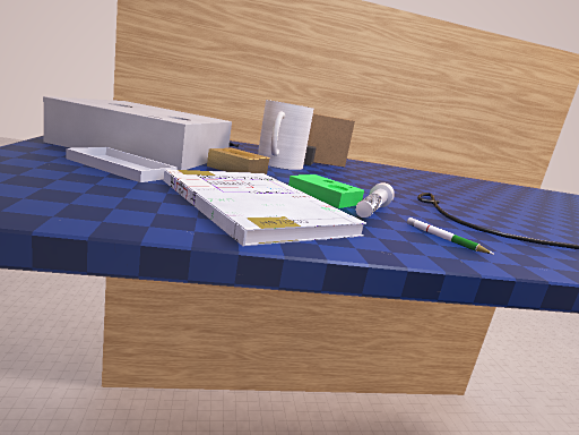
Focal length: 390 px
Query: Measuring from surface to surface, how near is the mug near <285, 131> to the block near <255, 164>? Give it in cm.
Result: 5cm.
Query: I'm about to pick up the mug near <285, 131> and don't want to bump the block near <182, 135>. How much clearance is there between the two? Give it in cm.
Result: 5cm.
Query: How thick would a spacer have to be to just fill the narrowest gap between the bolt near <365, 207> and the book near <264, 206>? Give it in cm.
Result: 3cm.
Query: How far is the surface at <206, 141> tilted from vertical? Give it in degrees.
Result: 0°.
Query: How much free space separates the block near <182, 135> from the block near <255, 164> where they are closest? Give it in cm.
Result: 1cm.
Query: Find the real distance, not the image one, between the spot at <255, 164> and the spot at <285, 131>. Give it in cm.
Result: 13cm.
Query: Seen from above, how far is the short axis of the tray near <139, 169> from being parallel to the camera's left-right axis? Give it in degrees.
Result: 67°.
